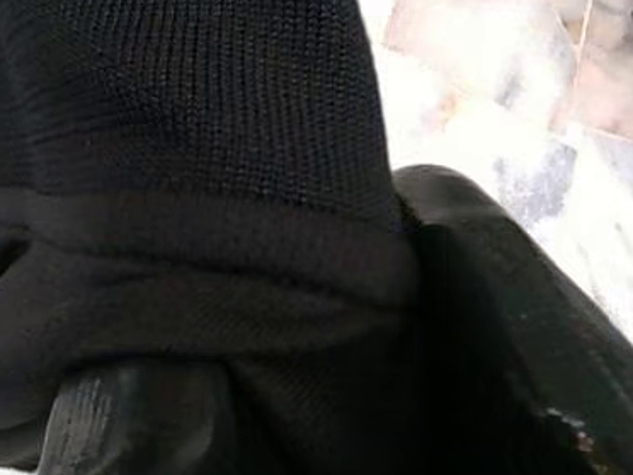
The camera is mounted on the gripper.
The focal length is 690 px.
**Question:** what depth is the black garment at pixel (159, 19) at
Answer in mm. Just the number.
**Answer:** 63

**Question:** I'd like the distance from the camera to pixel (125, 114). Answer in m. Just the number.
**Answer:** 0.065

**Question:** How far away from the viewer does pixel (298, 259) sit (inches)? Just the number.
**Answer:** 2.5

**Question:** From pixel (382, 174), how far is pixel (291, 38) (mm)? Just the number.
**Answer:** 16

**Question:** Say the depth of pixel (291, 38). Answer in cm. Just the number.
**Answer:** 6.5

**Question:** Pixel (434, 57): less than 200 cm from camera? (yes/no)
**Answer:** yes

